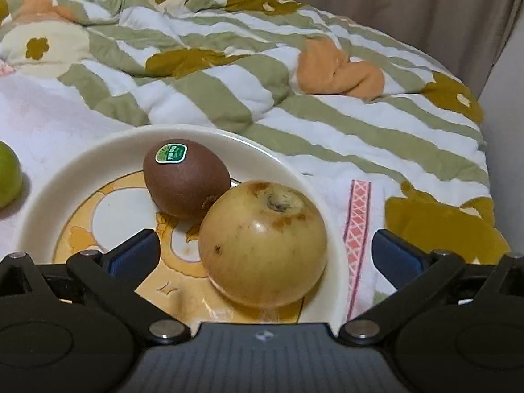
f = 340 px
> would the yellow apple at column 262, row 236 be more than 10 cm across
no
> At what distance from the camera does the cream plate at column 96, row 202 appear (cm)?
~21.4 cm
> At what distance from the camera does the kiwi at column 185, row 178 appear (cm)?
~19.8 cm
